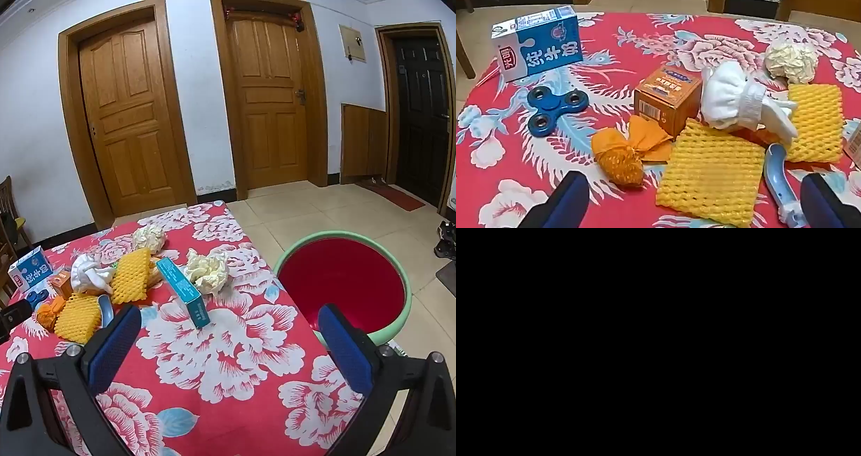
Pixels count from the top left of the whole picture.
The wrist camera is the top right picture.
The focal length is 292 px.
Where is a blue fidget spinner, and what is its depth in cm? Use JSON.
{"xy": [557, 108], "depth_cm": 27.0}
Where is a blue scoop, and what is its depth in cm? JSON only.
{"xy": [781, 183], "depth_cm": 22.7}
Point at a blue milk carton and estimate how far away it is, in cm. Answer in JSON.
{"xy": [539, 42], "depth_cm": 30.2}
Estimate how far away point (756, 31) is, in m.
0.46
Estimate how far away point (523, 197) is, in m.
0.20
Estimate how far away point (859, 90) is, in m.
0.36
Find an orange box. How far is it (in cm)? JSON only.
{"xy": [665, 97], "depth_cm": 24.4}
